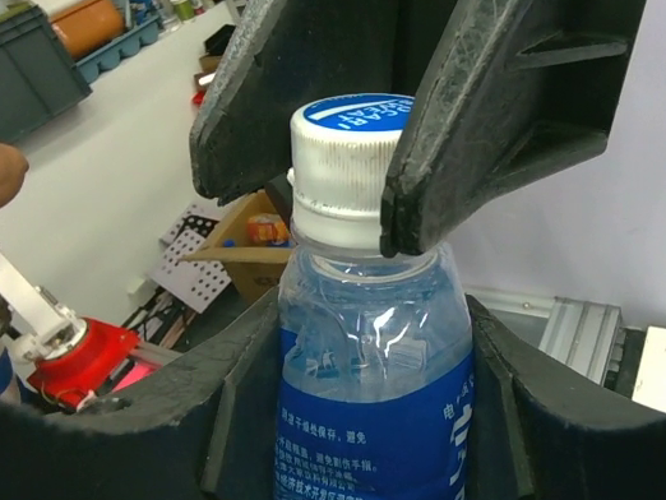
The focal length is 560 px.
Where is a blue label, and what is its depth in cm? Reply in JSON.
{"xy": [370, 457], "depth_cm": 9.8}
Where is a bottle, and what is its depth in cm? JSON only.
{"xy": [378, 360], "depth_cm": 9.8}
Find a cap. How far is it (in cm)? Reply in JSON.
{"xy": [348, 125], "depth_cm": 9.5}
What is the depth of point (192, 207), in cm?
262.3
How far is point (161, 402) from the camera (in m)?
0.075
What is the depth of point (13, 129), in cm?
192.3
